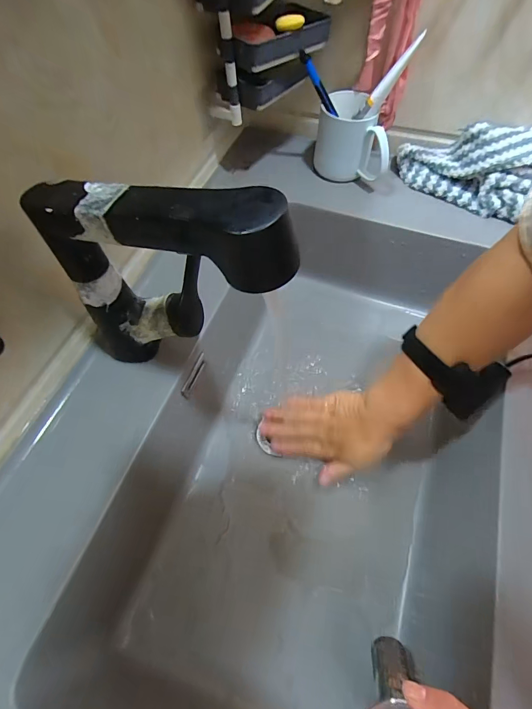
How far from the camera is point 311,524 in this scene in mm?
440

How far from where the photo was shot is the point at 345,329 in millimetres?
573

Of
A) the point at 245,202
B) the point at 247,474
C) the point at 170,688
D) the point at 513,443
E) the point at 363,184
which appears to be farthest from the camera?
the point at 363,184

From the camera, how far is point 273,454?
0.478m

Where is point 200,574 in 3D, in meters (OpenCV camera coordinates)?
(-0.074, 0.250, 0.401)

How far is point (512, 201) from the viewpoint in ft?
1.586

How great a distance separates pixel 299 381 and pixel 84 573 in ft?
1.130

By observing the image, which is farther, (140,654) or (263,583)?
(263,583)

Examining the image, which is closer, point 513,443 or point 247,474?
point 513,443

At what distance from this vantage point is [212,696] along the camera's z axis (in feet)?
1.115

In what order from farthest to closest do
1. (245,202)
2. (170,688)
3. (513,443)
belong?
(513,443)
(170,688)
(245,202)

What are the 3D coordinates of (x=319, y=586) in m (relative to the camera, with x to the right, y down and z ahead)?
(0.061, 0.266, 0.405)

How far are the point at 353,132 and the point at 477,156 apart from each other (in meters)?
0.169

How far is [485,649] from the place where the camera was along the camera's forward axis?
1.025 ft

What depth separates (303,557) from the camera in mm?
423

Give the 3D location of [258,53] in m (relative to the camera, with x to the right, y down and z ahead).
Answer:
(-0.009, -0.357, 0.418)

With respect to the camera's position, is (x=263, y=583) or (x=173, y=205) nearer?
(x=173, y=205)

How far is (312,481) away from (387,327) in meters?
0.272

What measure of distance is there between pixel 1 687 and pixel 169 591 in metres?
0.156

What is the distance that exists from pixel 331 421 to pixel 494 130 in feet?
1.433

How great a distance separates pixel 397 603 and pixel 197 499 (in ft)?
0.831

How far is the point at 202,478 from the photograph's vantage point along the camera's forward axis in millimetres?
452

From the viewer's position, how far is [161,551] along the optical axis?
1.313ft
